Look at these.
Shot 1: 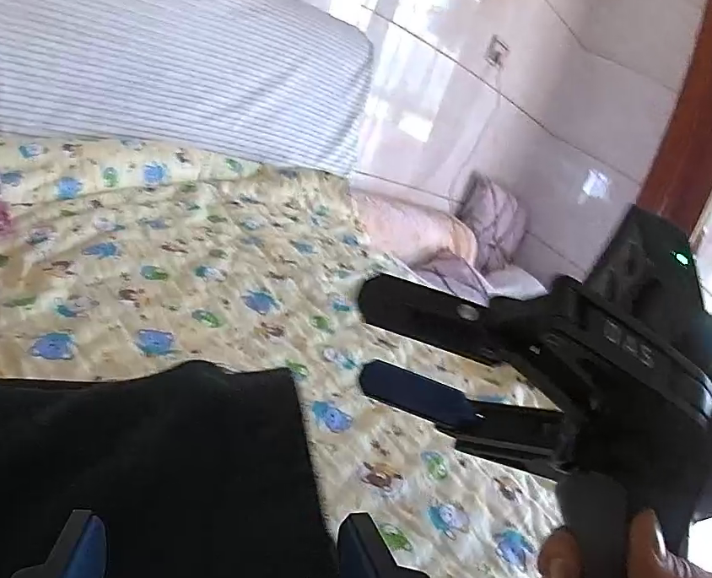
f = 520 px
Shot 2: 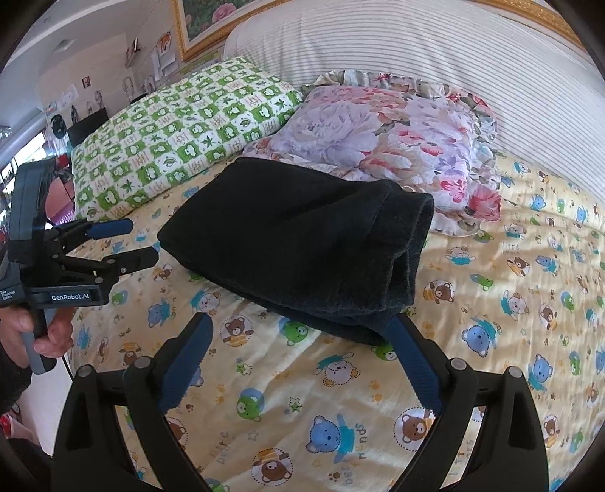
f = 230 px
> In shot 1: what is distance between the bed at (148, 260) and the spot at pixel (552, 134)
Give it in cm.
177.0 cm
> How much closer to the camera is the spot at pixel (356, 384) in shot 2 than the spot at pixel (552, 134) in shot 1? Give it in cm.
168.8 cm
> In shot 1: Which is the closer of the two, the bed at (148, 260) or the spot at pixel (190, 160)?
the bed at (148, 260)
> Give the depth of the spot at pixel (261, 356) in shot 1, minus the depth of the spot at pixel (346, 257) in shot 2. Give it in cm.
24.2 cm
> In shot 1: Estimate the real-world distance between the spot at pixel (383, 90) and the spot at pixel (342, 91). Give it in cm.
35.5 cm
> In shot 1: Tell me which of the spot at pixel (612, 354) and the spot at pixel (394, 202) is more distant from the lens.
the spot at pixel (394, 202)
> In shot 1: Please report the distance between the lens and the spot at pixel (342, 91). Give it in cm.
91.4 cm
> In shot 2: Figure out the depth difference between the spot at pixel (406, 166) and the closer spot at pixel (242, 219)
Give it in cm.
7.3 cm
